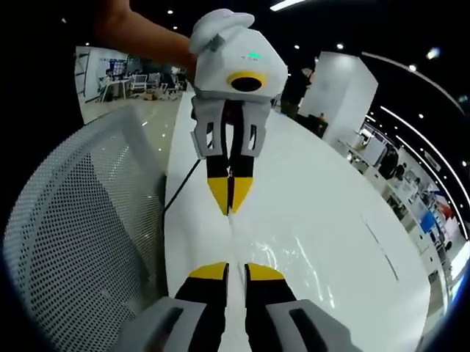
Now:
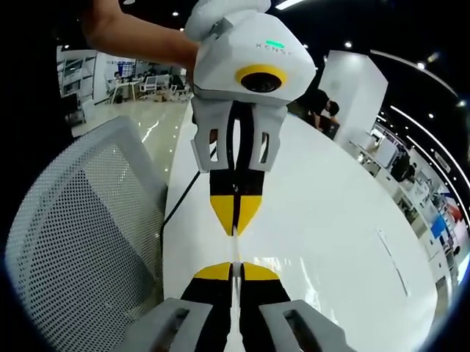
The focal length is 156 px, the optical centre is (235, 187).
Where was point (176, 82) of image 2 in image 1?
[167, 80]
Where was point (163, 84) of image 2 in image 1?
[153, 83]
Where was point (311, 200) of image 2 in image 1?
[300, 191]
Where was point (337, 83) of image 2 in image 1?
[327, 83]
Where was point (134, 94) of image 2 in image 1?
[124, 93]
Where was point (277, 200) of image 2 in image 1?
[269, 190]
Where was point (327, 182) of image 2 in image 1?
[315, 175]
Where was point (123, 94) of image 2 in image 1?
[114, 92]
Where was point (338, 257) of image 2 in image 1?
[330, 242]
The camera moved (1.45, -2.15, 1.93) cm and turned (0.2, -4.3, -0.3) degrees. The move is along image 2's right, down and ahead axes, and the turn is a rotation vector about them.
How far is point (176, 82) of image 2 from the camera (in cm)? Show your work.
In image 1: (167, 80)
Lens distortion: too large to triangulate
Estimated depth ≈ 373.8 cm
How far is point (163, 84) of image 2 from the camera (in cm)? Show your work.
In image 1: (153, 83)
Lens distortion: too large to triangulate
Estimated depth ≈ 363.5 cm
